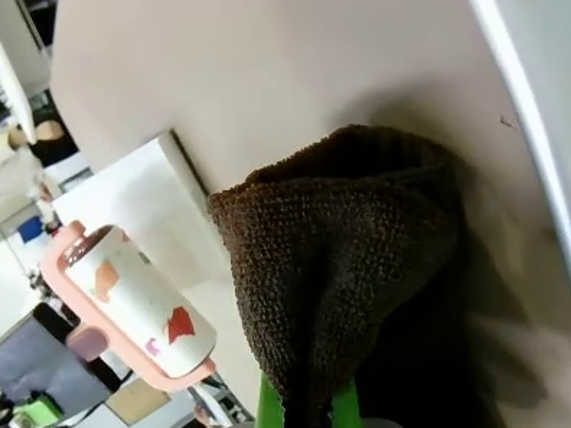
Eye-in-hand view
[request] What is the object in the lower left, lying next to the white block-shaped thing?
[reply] It's a white cylinder with colourful patches, held in a pink frame with a handle.
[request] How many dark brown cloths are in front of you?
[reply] There is one dark brown cloth.
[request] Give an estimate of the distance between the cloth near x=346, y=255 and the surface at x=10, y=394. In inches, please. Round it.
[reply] 14
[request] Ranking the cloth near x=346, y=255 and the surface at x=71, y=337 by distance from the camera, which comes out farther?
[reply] surface at x=71, y=337
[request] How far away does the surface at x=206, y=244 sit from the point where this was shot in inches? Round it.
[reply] 14
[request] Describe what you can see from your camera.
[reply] A dark brown, textured cloth is bunched up at my green-tipped gripper, above a pale tabletop. Beside it are a white box-like object and a patterned cylinder in a pink holder. The view is tilted, with a cluttered room blurred in the background on the left.
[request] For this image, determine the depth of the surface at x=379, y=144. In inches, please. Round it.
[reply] 6
